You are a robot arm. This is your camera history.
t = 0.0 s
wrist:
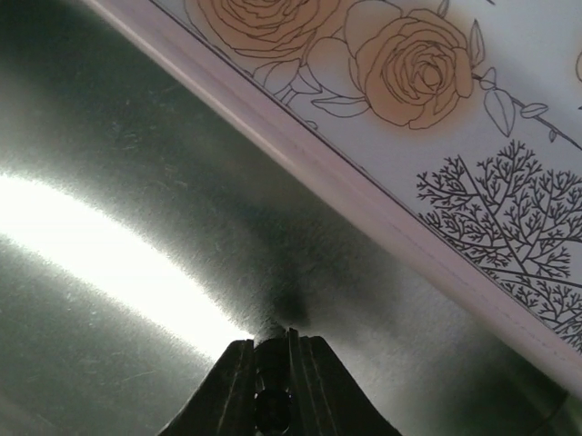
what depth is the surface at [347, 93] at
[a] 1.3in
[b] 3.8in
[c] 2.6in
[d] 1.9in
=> b
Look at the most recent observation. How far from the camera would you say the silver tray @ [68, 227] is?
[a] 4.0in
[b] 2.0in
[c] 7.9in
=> a
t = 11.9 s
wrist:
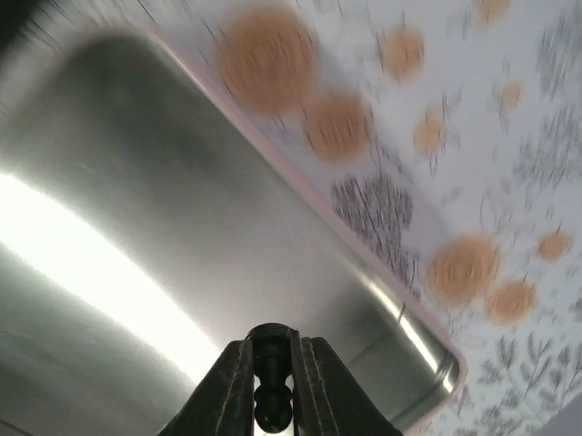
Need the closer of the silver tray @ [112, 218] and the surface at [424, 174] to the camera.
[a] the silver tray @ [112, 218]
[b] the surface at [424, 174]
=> a
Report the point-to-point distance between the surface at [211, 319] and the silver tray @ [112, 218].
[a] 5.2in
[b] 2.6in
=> b
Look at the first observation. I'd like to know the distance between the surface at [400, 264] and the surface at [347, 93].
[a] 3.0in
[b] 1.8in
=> b
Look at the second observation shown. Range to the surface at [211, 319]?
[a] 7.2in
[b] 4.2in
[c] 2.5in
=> a
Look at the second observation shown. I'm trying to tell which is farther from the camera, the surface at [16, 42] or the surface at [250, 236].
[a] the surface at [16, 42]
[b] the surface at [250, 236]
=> b
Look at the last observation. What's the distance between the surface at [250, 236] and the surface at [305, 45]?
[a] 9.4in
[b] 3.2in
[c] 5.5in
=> b
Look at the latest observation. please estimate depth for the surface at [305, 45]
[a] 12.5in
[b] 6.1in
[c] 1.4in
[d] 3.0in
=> b
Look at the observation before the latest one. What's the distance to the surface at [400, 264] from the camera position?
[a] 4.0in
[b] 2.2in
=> a
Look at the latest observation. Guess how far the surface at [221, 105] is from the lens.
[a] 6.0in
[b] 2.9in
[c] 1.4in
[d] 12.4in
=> a
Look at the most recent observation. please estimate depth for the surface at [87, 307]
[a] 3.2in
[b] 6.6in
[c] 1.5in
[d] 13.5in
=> b
